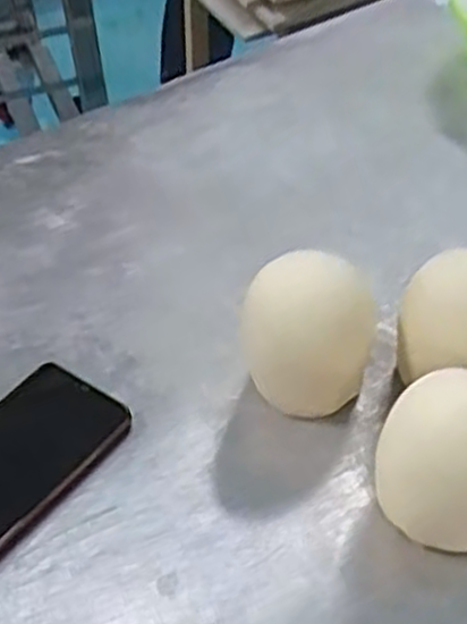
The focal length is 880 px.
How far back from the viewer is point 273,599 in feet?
1.496

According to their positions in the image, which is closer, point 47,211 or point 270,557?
point 270,557

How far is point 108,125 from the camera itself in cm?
75.7

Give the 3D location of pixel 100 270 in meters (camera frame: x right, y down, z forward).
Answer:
(-0.095, -0.028, 0.644)

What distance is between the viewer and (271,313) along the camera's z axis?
50.4 centimetres

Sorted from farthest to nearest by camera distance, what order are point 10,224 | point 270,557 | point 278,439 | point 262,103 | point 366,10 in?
1. point 366,10
2. point 262,103
3. point 10,224
4. point 278,439
5. point 270,557

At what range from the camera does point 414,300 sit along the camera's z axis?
51.7 centimetres

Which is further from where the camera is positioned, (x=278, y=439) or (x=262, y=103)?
(x=262, y=103)

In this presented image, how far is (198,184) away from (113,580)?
1.117 feet

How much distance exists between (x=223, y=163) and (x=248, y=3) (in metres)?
0.298

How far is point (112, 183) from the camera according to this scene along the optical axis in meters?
0.710

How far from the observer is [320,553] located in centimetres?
47.4

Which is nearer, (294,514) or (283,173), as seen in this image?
(294,514)

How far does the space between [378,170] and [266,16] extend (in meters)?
0.292

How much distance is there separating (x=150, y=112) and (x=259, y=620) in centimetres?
46.5

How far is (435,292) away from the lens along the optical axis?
1.663 ft

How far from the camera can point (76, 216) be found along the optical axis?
687 mm

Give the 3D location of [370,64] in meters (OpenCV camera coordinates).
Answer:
(0.121, -0.214, 0.819)

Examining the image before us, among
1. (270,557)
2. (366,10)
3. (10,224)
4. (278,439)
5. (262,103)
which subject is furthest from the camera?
(366,10)

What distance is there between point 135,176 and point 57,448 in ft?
0.873

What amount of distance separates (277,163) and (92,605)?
395mm

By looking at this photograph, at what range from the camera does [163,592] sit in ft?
1.506

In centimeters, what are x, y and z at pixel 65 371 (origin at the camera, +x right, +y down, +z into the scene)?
(-10.8, 3.9, 57.1)
